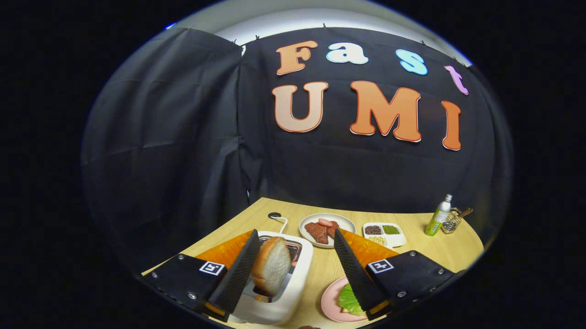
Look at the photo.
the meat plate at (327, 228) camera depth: 50 centimetres
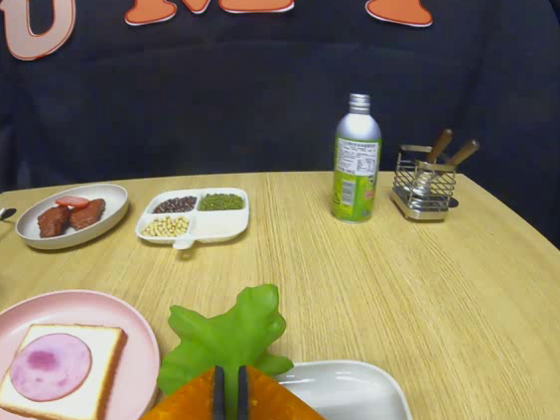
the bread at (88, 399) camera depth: 16 centimetres
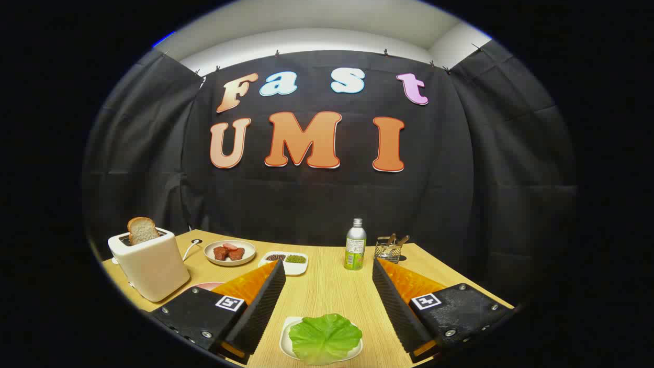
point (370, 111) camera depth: 77 centimetres
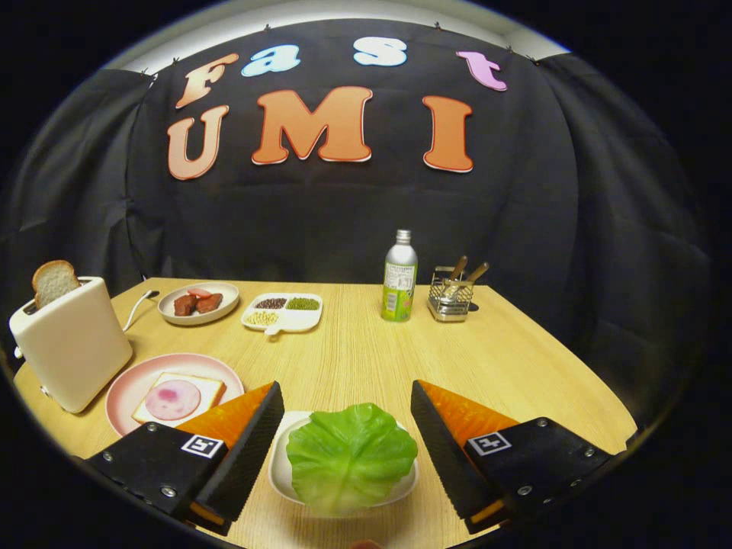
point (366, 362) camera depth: 37 centimetres
